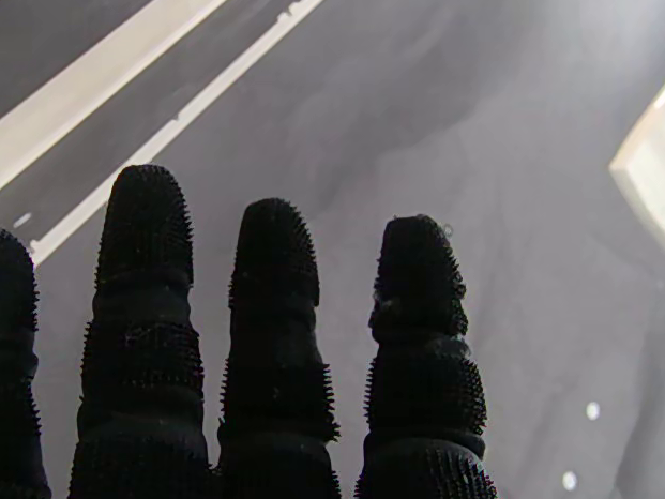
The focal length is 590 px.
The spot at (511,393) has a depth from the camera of 686 mm.
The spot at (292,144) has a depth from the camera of 551 mm.
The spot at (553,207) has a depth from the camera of 741 mm.
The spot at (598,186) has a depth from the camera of 788 mm.
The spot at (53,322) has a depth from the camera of 437 mm.
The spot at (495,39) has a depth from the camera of 702 mm.
